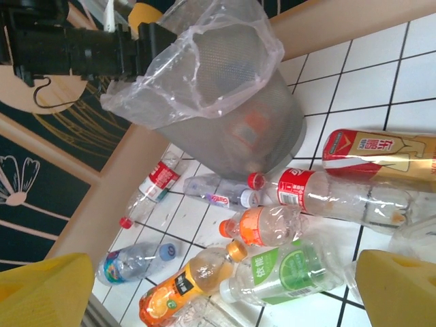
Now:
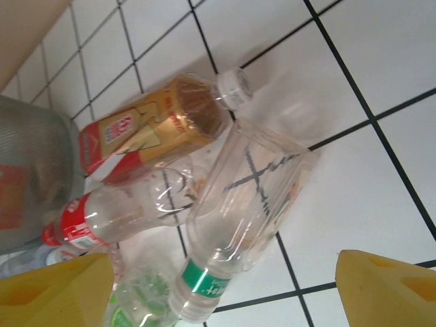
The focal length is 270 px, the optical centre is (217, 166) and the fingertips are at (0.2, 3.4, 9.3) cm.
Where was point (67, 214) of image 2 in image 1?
[289, 174]
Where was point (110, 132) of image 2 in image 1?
[366, 143]
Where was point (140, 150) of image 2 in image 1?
[383, 167]
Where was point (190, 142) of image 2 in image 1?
[430, 183]
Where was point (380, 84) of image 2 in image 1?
out of view
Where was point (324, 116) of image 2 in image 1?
out of view
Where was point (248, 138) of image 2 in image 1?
out of view
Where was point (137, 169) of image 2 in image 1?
[362, 176]
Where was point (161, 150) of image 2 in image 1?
[398, 176]
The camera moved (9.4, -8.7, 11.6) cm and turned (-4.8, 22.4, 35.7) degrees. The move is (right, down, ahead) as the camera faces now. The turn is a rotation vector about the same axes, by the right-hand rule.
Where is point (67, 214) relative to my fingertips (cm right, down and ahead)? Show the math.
Same point in image 1: (289, 174)
Lens distortion: small
Without the rotation = (289, 174) rotated by (4.8, -22.4, -35.7) degrees = (173, 142)
Parallax in x = 173 - 67 = 106 px
Pixels from centre = 173 - 217 = -44 px
Depth = (focal length · move right - pixels from centre · move ahead) / parallax = (270 · 9.4 - (-44) · 11.6) / 106 = (2538 - (-510.4)) / 106 = 3048.4 / 106 = 28.8 cm
Right of the camera ≈ -16.2 cm
Down from the camera ≈ 5.2 cm
From the fingertips = (right, down, depth) - fingertips = (-16.2, 5.2, 28.8) - (0.2, 3.4, 9.3) = (-16.4, 1.8, 19.5) cm
Between the fingers? no
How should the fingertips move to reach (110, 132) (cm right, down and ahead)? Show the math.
Same point in image 1: (366, 143)
Lens distortion: small
Without the rotation = (366, 143) rotated by (4.8, -22.4, -35.7) degrees = (212, 79)
Parallax in x = 212 - 110 = 102 px
Pixels from centre = 212 - 217 = -5 px
Depth = (focal length · move right - pixels from centre · move ahead) / parallax = (270 · 9.4 - (-5) · 11.6) / 102 = (2538 - (-58)) / 102 = 2596 / 102 = 25.5 cm
Right of the camera = (x - centre x) · depth / focal length = (110 - 217) · 25.5 / 270 = -10.1 cm
Down from the camera = (y - centre y) · depth / focal length = (132 - 166) · 25.5 / 270 = -3.2 cm
From the fingertips = (right, down, depth) - fingertips = (-10.1, -3.2, 25.5) - (0.2, 3.4, 9.3) = (-10.3, -6.6, 16.2) cm
Between the fingers? no
